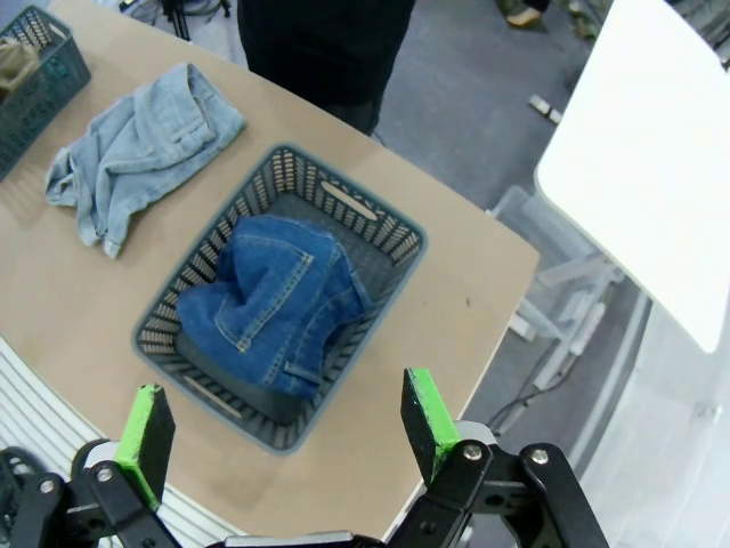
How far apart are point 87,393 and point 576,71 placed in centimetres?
249.3

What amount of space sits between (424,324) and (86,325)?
1.633ft

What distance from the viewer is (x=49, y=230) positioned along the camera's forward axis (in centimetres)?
52.5

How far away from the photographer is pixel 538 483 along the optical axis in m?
0.084

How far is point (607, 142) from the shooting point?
0.718m

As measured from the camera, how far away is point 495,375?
1.531m

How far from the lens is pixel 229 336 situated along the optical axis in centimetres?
39.6

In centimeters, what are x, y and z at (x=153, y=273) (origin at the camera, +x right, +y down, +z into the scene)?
(-30.1, -1.3, 54.0)

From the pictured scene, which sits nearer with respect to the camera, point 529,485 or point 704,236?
point 529,485

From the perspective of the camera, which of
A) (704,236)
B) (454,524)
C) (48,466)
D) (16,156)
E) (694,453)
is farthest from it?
(694,453)

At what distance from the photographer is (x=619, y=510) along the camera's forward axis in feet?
3.543

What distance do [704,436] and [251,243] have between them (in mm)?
1414

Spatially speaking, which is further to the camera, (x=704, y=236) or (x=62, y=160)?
(x=704, y=236)

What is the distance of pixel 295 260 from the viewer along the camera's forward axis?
43.8 cm

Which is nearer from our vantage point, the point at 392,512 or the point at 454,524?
the point at 454,524

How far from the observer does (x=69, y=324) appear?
506 mm

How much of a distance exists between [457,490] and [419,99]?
1.814 m

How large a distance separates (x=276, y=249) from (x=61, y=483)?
0.373m

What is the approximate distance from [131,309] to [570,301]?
1568 mm

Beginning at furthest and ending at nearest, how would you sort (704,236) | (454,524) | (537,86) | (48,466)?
(537,86) → (704,236) → (48,466) → (454,524)

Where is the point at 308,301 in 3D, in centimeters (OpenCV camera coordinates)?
(-6.1, 2.1, 44.9)

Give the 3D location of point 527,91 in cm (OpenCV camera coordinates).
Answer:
(80.2, -93.6, 178.2)

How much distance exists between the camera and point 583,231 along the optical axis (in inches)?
26.50
